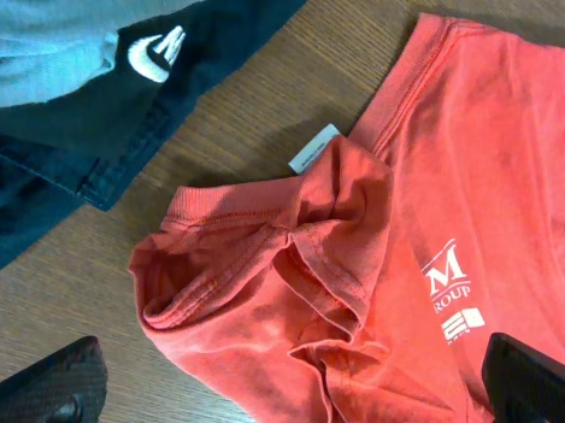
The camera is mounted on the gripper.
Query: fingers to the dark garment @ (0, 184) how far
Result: about 0.140 metres
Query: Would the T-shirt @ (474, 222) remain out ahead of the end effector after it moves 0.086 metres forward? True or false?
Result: true
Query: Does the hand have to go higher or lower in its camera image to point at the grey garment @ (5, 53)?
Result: up
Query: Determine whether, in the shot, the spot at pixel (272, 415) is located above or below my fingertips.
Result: below
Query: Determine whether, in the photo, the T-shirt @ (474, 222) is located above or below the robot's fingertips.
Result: above
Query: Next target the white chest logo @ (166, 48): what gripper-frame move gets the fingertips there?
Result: left: 0.049 metres, up: 0.064 metres, forward: 0.092 metres
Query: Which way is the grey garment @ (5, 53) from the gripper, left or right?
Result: left
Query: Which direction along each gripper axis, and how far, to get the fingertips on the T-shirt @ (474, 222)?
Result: right: 0.115 metres, down: 0.042 metres, forward: 0.156 metres
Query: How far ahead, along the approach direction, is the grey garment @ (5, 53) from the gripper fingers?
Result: about 0.052 metres
